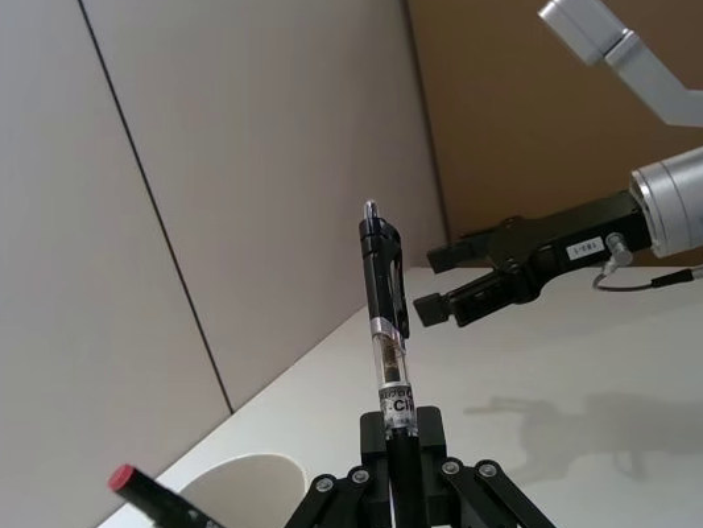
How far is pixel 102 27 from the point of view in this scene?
483 mm

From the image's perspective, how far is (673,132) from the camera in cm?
69.0

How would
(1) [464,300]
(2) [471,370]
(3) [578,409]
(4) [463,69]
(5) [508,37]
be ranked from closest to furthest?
1. (1) [464,300]
2. (3) [578,409]
3. (2) [471,370]
4. (5) [508,37]
5. (4) [463,69]

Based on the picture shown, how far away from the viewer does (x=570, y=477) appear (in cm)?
39.6

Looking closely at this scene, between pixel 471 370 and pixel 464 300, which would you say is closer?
pixel 464 300

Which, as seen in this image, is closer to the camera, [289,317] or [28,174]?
[28,174]

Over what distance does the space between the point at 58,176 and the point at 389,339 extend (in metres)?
0.40

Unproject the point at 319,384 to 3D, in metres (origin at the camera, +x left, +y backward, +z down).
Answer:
(0.037, -0.624, 0.143)

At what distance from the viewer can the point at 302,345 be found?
709 mm

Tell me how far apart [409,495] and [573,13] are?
0.843 feet

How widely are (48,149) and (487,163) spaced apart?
66.2 cm

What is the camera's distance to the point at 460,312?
321 mm

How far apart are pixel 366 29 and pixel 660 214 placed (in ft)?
2.11

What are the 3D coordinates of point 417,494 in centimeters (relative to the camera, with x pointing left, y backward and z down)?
(-1.9, -15.1, 6.7)

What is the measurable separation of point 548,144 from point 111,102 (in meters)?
0.62

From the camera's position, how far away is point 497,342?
624 mm

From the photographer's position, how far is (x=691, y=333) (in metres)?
0.54

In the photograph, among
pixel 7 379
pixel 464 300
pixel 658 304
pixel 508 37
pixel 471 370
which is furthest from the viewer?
pixel 508 37

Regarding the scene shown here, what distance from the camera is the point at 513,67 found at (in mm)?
796

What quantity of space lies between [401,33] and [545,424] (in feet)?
2.32

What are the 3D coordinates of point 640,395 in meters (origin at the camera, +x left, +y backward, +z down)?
(-0.266, -0.465, 0.121)

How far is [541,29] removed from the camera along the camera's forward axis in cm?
75.0

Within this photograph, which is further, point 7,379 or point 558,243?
point 7,379
